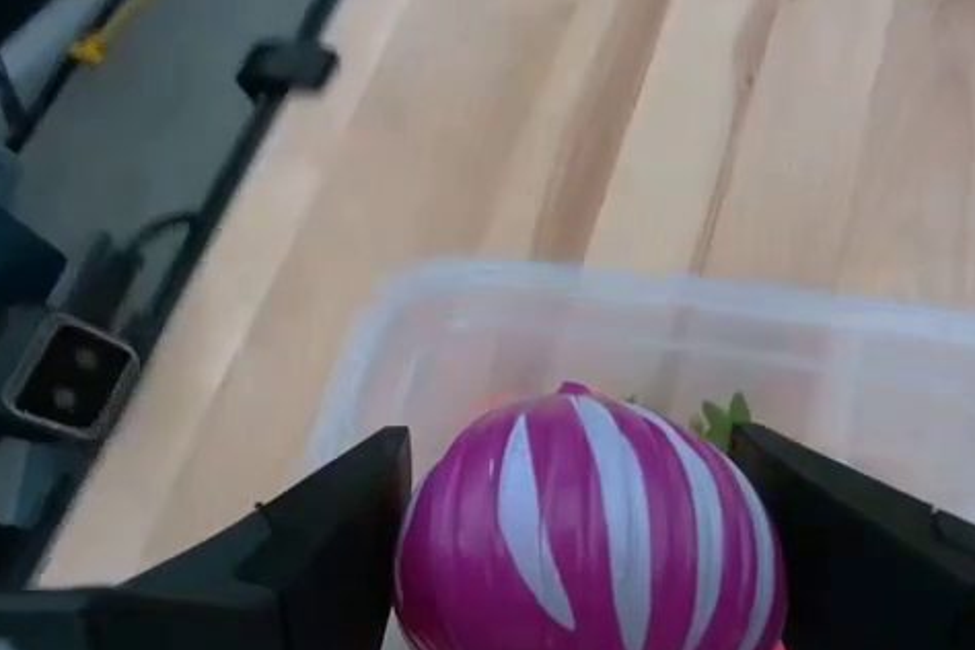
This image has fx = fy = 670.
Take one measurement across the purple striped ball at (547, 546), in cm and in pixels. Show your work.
True size: about 4.5 cm
Endpoints: (400, 546), (778, 546)
Apparent size = 778 - 400 = 378 px
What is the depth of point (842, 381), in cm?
22.9
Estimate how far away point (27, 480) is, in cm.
30.4
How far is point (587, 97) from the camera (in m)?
0.304
